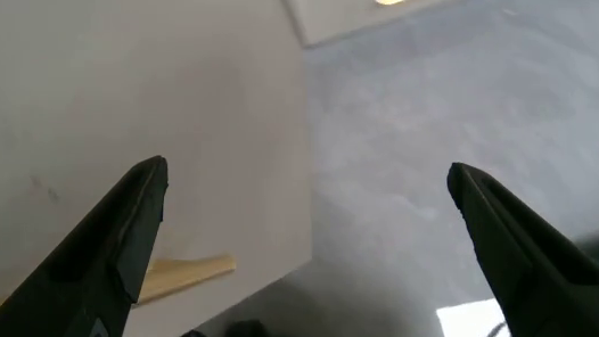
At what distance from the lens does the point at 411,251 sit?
2.431 ft

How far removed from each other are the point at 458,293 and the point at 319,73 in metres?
0.527

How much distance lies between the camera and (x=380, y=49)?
0.810m

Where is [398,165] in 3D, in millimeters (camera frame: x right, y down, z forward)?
(198, -5, 762)

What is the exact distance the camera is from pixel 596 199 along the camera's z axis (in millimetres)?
691

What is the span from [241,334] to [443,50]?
72.1cm

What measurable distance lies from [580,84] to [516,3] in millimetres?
203

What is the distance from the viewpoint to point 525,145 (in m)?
0.731

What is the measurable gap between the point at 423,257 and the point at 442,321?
0.128 metres

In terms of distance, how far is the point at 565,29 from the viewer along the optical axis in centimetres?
75.9

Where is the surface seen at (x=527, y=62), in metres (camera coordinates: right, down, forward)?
(0.448, -0.209, 0.758)

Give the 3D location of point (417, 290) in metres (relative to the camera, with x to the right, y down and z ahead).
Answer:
(0.231, 0.241, 0.735)

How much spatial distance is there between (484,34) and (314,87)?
35.6 centimetres

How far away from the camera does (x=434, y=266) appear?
2.401ft

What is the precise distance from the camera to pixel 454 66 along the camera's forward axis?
779mm

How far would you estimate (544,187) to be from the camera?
70.9cm

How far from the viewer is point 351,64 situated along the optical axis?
0.817m

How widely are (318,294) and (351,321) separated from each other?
8.7cm
